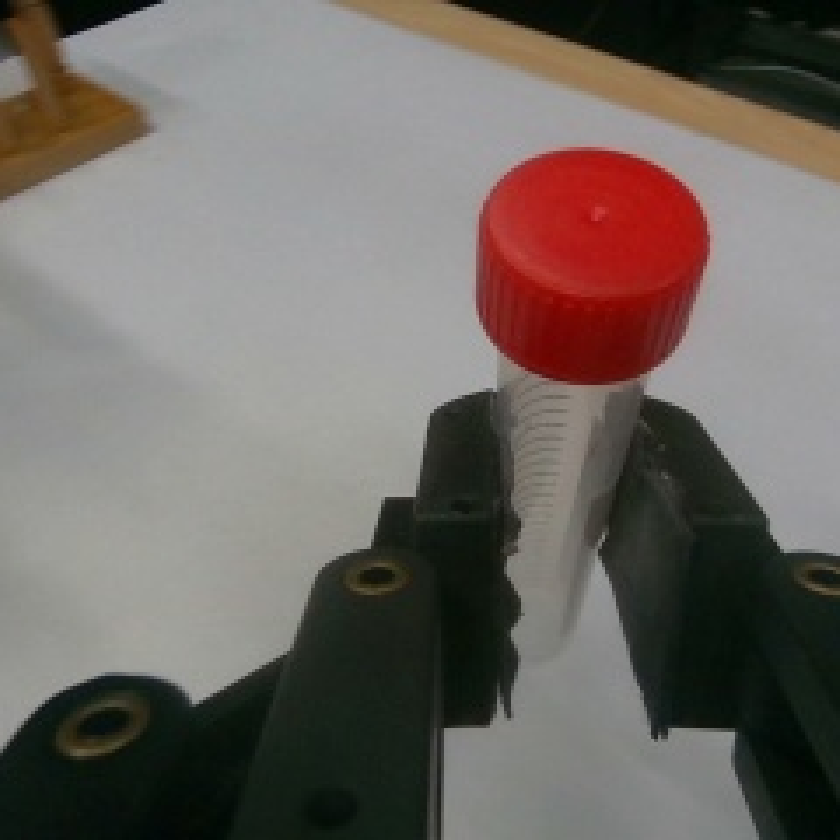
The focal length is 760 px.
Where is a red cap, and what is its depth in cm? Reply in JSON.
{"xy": [593, 232], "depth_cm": 5.7}
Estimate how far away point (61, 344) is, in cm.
31.9
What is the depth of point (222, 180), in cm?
40.1
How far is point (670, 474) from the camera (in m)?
0.081
